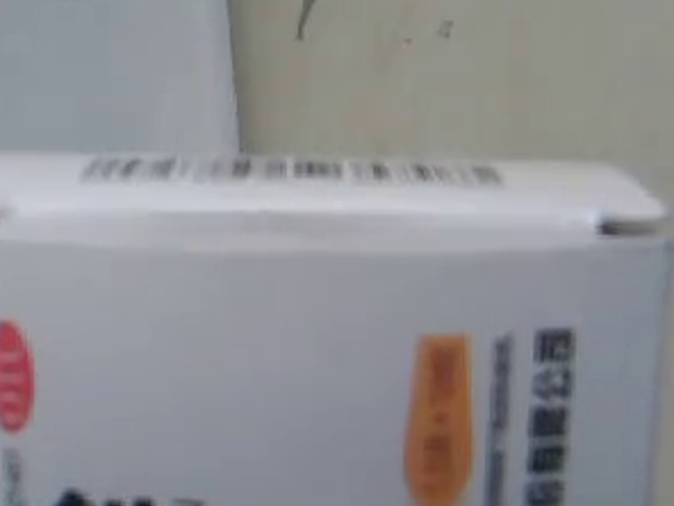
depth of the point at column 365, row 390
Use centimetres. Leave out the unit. 8.9
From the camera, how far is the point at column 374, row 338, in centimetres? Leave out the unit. 8.8
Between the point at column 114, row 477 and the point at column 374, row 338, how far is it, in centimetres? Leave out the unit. 2.4
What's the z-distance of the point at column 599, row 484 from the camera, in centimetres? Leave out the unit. 9.3
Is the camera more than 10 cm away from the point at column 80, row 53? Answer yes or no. yes
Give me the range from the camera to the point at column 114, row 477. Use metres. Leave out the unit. 0.091
